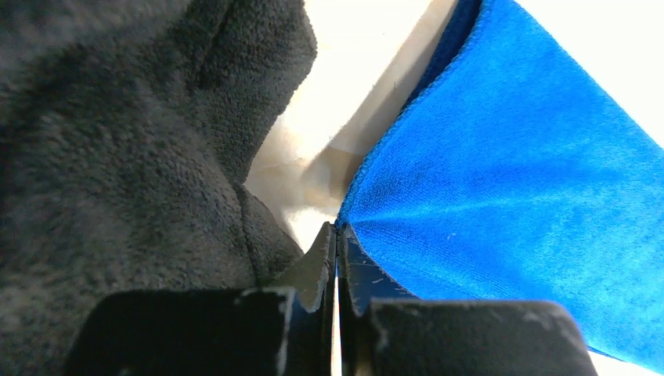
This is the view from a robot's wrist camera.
[request] Under 6.9 centimetres from the camera, point (408, 143)? Write 1 for yes and 0 for no.
[reply] 0
[request] Under 3 centimetres from the camera, point (308, 299)? Write 1 for yes and 0 for no.
[reply] 0
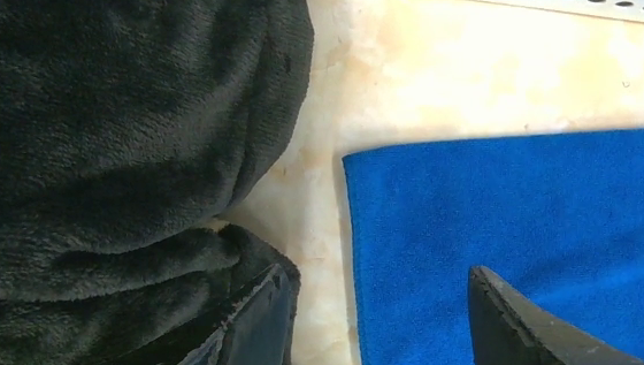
[request] Under 44 centimetres from the camera, point (257, 261)? Write 1 for yes and 0 for no.
[reply] 1
[request] Under 20 centimetres from the camera, point (445, 282)? Write 1 for yes and 0 for no.
[reply] 0
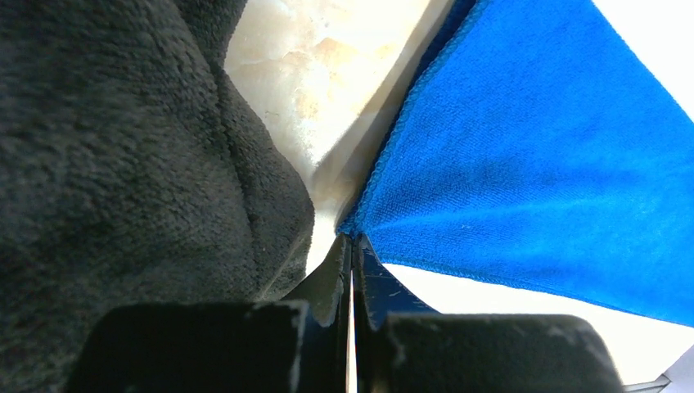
[request] Under 9 centimetres from the camera, point (304, 123)? Write 1 for yes and 0 for no.
[reply] 0
[request] Under 3 centimetres from the camera, point (179, 134)? Write 1 for yes and 0 for no.
[reply] 0
